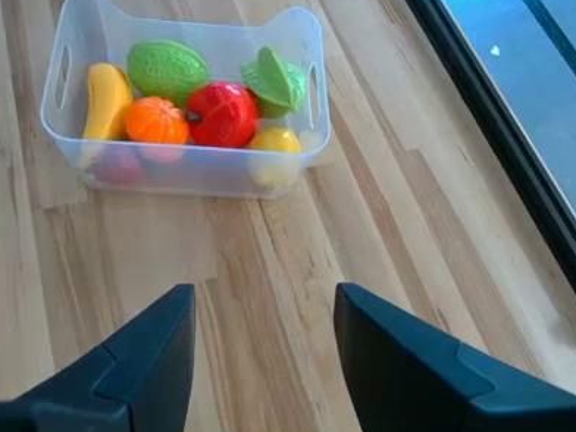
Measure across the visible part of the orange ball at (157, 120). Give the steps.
Physical size ≈ 4.9 cm
Opposite edges: (122, 120), (185, 120)
Apparent size = 185 - 122 = 63 px
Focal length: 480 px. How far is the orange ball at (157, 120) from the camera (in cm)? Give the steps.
Depth = focal length · physical size / apparent size = 480 · 4.9 / 63 = 37.3 cm
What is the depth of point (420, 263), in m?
0.39
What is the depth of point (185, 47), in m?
0.40
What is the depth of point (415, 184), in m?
0.42
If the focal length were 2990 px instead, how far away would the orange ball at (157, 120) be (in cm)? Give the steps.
Depth = focal length · physical size / apparent size = 2990 · 4.9 / 63 = 232.6 cm
